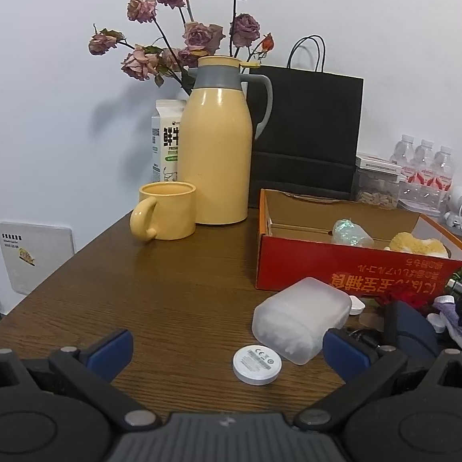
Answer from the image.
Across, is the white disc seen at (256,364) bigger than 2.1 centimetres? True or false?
true
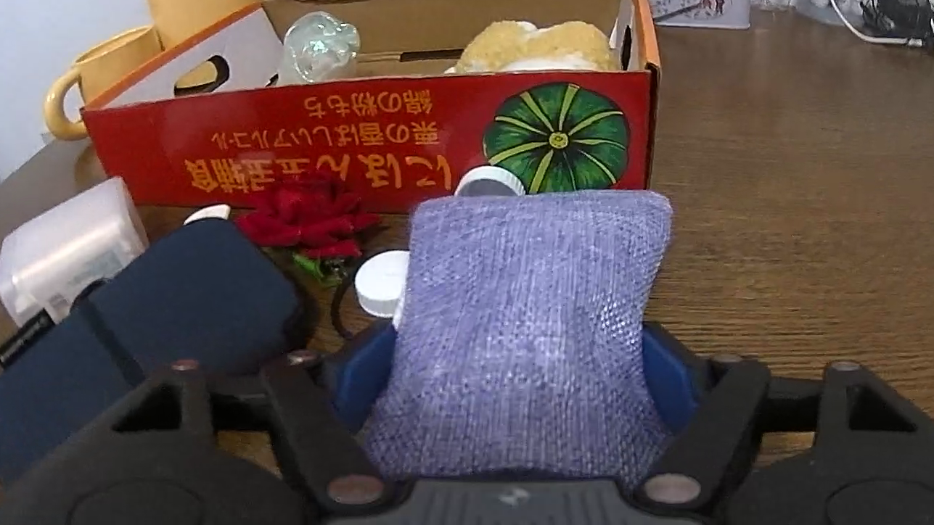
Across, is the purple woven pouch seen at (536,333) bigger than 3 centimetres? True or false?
true
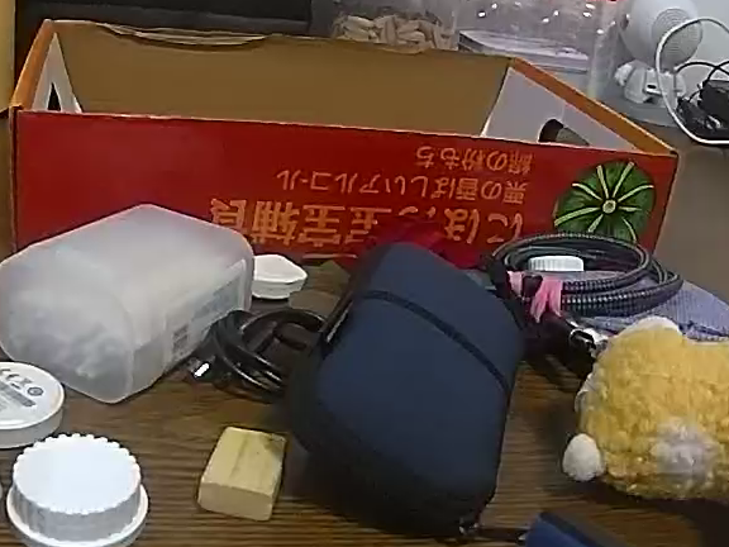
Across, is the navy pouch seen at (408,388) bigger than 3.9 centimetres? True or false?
true
